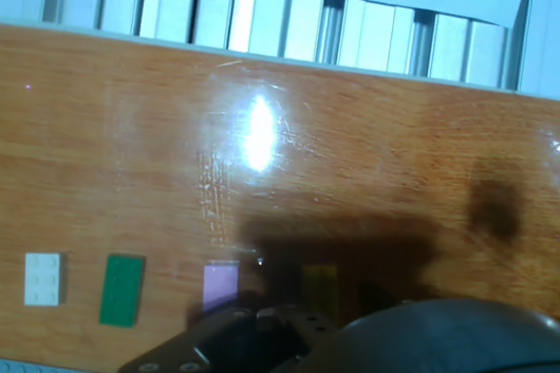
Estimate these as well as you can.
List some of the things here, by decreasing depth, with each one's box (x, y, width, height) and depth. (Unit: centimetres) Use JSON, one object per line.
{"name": "yellow lego brick", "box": [302, 264, 36, 60], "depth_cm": 23.3}
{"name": "light purple lego brick", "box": [203, 264, 36, 48], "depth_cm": 22.6}
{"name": "green lego brick", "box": [99, 255, 45, 72], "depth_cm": 22.5}
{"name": "white lego brick", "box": [24, 253, 38, 52], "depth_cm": 22.4}

